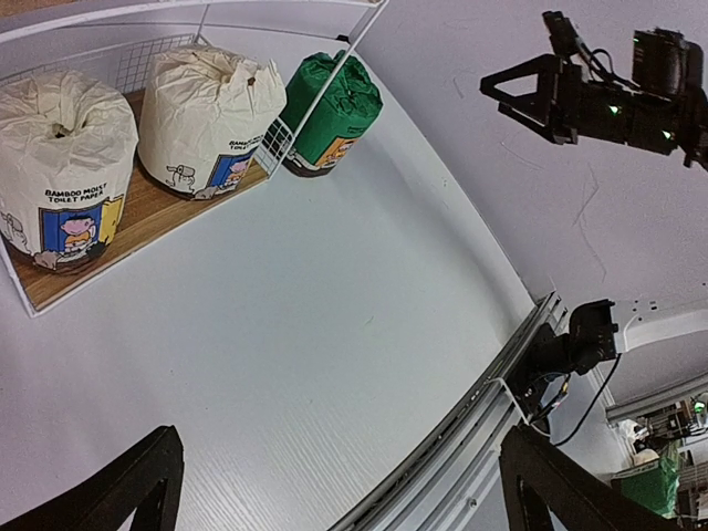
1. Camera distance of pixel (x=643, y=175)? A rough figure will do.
About 19 inches.
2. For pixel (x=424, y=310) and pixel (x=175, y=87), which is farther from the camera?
Pixel (x=424, y=310).
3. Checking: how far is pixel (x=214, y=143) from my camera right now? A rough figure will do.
About 12 inches.
